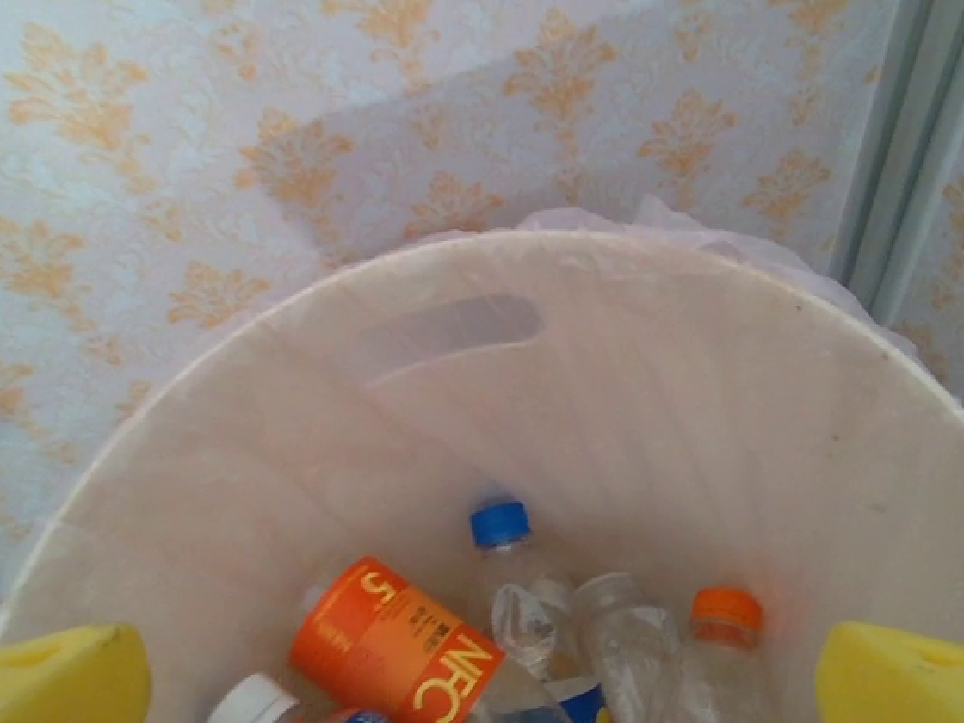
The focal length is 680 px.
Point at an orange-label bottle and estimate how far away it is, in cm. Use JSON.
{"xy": [377, 642], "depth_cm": 26.6}
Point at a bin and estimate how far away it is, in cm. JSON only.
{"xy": [696, 424], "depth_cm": 26.6}
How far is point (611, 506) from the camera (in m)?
0.339
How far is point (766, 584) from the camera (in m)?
0.288
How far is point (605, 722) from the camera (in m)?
0.315
